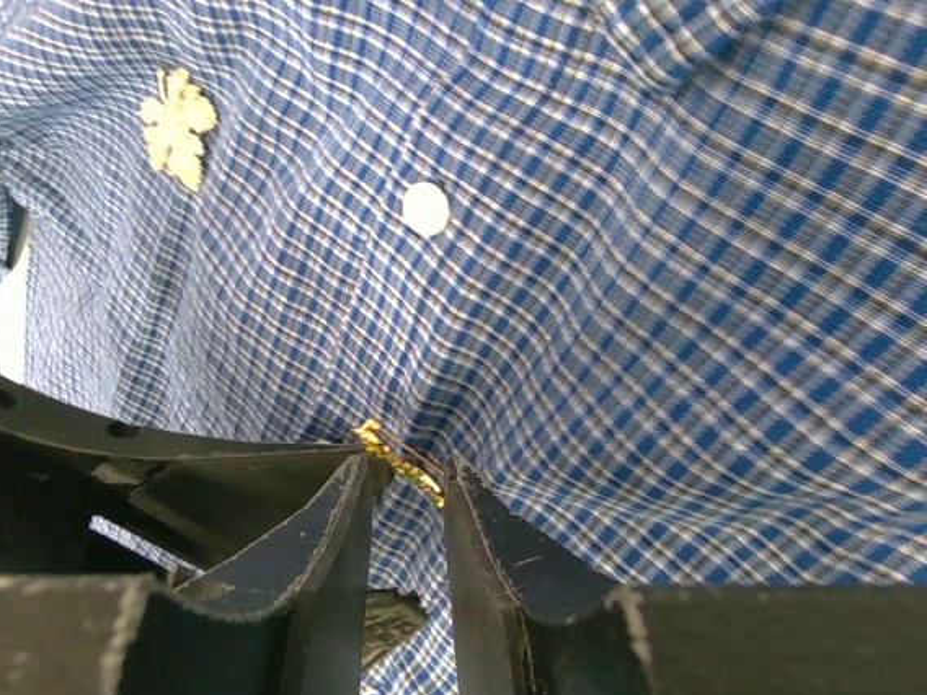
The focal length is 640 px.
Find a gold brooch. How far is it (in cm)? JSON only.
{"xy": [181, 113], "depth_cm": 23.2}
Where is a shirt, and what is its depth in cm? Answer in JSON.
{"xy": [656, 325], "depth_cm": 12.4}
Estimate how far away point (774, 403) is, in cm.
10.8
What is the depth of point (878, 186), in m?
0.094
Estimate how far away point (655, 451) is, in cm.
12.7
